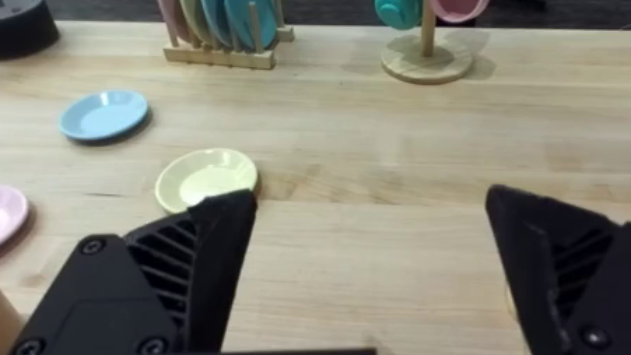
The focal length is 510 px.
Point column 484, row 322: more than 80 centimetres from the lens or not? No.
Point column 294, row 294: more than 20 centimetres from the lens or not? Yes.
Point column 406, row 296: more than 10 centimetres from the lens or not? Yes.
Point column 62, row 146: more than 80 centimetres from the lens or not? No.
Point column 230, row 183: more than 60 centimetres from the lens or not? No.
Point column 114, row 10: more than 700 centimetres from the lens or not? No.
